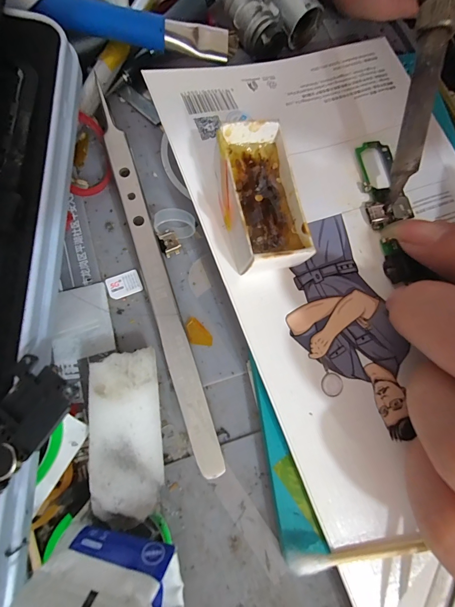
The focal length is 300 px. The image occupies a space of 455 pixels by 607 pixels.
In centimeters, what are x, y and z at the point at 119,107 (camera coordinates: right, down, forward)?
(-4.9, -8.8, 13.6)

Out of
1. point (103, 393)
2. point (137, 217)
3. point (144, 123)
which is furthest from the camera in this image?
point (144, 123)

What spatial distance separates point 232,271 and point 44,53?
9.9cm

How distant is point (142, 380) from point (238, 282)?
45mm

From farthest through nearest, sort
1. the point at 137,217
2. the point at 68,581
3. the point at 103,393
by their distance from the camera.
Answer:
the point at 137,217 → the point at 103,393 → the point at 68,581

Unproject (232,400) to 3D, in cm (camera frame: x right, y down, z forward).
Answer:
(0.2, 3.4, 10.8)

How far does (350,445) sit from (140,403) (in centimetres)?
6.9

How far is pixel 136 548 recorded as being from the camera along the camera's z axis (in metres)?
0.075

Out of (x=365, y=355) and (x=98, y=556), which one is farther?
(x=365, y=355)

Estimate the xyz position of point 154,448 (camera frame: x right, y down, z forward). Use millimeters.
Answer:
(-22, 43, 91)

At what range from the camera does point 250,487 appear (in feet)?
0.328

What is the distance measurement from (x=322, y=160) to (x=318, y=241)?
0.121 ft

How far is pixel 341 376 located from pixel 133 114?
0.461ft

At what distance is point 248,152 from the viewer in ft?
0.344

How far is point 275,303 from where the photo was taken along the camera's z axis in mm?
105

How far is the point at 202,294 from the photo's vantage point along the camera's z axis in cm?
11.7

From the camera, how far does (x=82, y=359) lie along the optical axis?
10.6cm

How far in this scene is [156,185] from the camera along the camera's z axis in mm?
128

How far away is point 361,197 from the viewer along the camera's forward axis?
0.123 meters

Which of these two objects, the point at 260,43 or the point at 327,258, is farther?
the point at 260,43

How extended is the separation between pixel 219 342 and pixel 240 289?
2.2cm

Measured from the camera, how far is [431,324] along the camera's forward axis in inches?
2.83

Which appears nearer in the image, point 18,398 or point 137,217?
point 18,398
